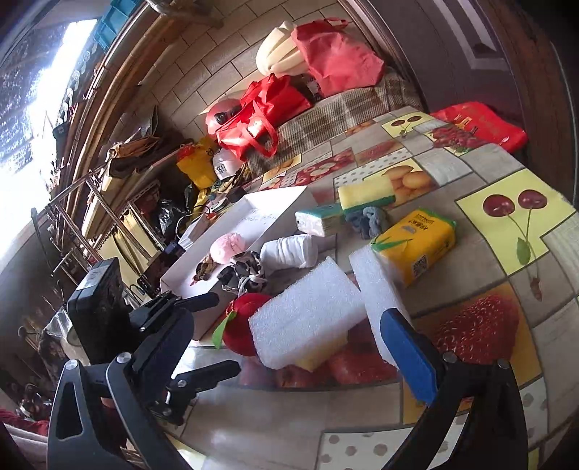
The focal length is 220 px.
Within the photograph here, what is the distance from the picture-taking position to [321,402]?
0.450ft

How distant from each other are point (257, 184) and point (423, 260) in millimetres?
665

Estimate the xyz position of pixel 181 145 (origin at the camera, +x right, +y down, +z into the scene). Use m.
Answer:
(-0.597, -0.566, 1.069)

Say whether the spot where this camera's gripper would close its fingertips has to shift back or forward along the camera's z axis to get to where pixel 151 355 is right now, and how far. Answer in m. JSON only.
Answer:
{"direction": "back", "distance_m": 0.062}

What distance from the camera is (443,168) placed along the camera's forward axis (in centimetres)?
24.1

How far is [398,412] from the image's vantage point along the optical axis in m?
0.10

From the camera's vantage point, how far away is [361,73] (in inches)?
20.87

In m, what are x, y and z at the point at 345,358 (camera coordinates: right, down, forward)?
(0.046, 0.090, 0.157)

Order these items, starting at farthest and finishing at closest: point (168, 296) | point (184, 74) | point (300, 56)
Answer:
point (184, 74), point (300, 56), point (168, 296)

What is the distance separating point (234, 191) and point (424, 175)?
23.28 inches

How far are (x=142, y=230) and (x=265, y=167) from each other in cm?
86.8

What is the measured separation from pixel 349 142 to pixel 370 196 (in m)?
0.41

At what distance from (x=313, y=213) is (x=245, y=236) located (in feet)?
0.74

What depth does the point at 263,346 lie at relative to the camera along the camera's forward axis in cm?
15.4

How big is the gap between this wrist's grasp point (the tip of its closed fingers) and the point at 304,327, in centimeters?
3.0

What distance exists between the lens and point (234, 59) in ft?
2.80

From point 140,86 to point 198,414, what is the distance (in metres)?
1.74

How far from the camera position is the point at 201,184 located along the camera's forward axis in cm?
111.9

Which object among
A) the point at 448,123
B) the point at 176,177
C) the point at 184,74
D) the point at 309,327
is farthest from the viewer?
the point at 176,177

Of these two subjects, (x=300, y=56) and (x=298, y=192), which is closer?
(x=298, y=192)

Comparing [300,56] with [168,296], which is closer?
[168,296]

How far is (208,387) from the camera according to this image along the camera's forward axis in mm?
140

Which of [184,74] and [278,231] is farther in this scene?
[184,74]

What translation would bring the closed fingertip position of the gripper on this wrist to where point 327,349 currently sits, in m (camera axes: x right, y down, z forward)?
(0.029, 0.042, 0.024)

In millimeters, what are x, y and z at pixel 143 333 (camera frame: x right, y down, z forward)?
(-146, 90, 181)

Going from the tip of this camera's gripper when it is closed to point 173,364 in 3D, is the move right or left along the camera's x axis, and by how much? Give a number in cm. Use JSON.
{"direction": "left", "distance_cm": 5.1}

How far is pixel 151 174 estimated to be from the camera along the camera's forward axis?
1.01 meters
